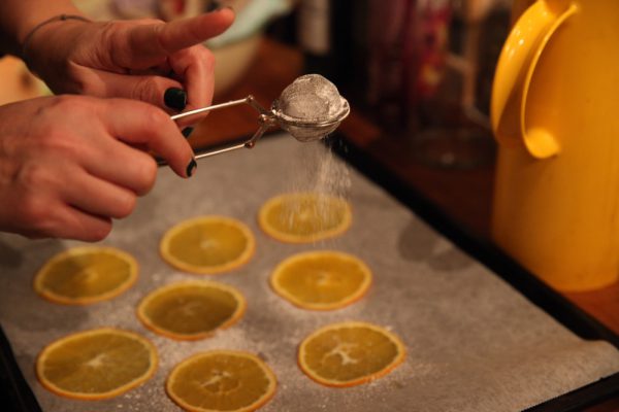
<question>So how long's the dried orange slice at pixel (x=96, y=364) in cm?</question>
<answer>7.5</answer>
